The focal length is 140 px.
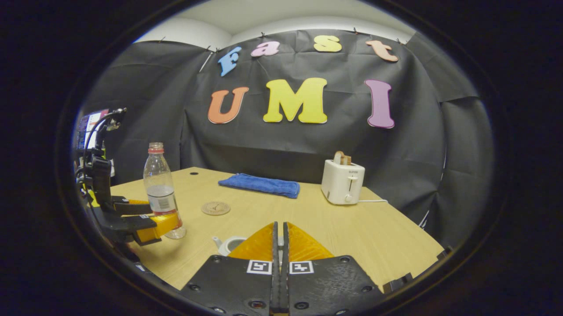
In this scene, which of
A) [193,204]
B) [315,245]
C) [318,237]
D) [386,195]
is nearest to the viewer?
[315,245]

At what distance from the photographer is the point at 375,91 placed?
0.518m

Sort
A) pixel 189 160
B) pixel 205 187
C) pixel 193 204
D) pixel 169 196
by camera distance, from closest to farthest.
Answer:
pixel 169 196 → pixel 193 204 → pixel 205 187 → pixel 189 160

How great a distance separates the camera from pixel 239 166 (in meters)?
0.819

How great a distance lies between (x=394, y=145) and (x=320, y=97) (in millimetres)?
483

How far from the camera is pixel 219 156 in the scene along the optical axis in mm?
849

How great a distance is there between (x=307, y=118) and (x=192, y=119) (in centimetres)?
84.5

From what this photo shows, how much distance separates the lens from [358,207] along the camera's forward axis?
17.23 inches

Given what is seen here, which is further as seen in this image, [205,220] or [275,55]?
[275,55]

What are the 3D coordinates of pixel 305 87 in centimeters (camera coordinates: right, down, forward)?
(12.4, -47.2, 67.9)

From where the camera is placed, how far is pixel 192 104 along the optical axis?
863 millimetres

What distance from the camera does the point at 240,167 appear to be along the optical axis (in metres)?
0.821

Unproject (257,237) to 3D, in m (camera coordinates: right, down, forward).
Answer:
(-0.024, 0.078, 0.108)

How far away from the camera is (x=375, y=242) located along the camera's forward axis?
0.722ft

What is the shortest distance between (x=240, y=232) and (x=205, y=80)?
1293mm

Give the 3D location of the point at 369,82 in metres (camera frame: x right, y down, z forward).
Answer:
(0.451, -0.474, 0.520)

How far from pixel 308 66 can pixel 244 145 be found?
2.249 ft

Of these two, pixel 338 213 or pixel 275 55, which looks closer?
pixel 338 213

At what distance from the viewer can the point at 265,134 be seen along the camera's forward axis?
2.532 feet

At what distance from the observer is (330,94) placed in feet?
2.084

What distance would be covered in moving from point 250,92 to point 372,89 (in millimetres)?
730

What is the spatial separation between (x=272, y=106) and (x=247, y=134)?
0.788 feet

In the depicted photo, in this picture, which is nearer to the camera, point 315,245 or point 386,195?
point 315,245
